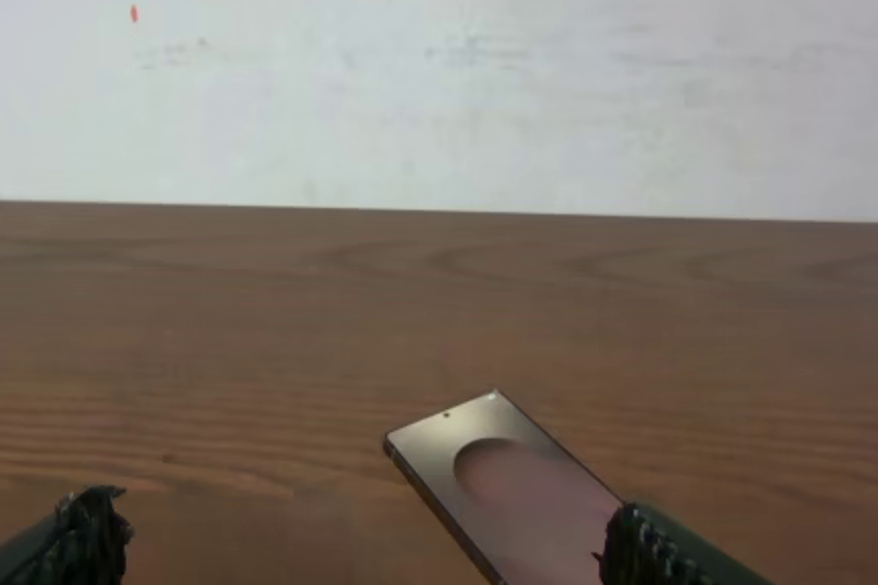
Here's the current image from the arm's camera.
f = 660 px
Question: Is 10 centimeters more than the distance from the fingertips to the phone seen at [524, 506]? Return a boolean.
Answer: false

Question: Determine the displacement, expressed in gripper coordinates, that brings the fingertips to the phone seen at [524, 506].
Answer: right: 7.7 centimeters / down: 15.3 centimeters / forward: 17.2 centimeters

